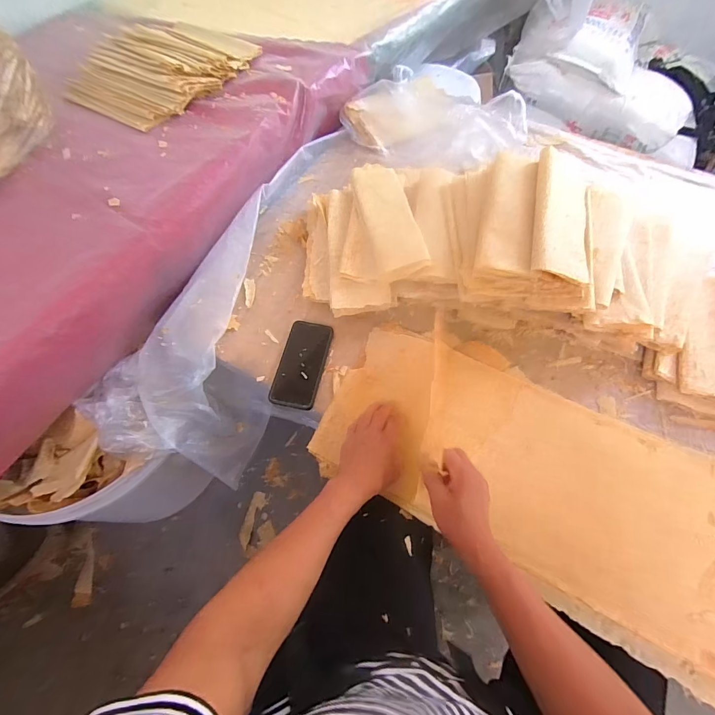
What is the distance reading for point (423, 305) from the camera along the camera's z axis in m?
0.740

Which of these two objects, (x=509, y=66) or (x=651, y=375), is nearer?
(x=651, y=375)

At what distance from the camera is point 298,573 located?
410 mm

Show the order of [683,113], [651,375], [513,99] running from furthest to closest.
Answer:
[683,113] > [513,99] > [651,375]

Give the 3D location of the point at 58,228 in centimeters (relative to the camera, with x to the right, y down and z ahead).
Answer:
(-51.3, -22.2, 65.2)

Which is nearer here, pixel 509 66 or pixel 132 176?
pixel 132 176

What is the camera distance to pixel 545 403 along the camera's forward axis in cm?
64.5

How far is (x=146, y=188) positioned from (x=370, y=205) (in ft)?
1.357

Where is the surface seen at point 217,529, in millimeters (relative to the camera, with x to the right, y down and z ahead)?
(-376, 461, 1018)

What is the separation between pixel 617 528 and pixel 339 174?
0.891m

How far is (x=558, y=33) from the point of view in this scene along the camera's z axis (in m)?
1.497

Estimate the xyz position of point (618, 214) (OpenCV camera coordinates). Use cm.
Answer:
(49.2, -27.0, 71.5)

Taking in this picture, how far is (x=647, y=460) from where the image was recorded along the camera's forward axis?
23.79 inches

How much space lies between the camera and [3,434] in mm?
613

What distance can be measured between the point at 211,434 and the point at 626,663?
72.1 centimetres

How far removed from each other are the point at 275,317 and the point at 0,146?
56.8 centimetres

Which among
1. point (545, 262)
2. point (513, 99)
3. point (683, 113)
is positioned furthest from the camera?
point (683, 113)

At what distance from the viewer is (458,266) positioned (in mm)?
663

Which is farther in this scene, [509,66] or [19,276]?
[509,66]

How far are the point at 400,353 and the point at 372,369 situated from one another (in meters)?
0.059

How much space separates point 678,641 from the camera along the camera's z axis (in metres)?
0.493

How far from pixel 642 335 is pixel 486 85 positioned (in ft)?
4.518

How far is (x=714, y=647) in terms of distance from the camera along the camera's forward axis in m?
0.491
